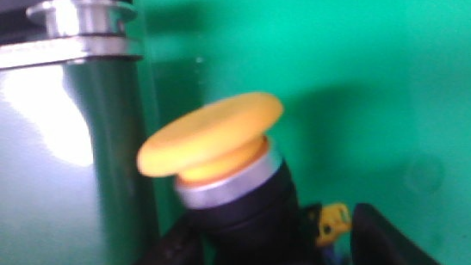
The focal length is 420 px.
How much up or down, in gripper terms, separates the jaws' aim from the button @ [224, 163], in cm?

Looks like 3.0 centimeters up.

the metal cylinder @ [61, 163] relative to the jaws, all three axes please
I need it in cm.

About 5.7 centimeters to the left, 2.3 centimeters up and 0.1 centimeters forward.

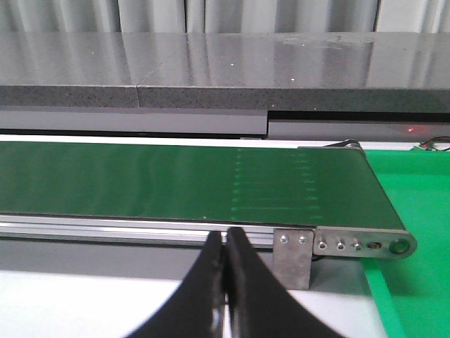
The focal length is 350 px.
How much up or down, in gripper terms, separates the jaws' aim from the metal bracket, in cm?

Looks like 11.5 centimeters down.

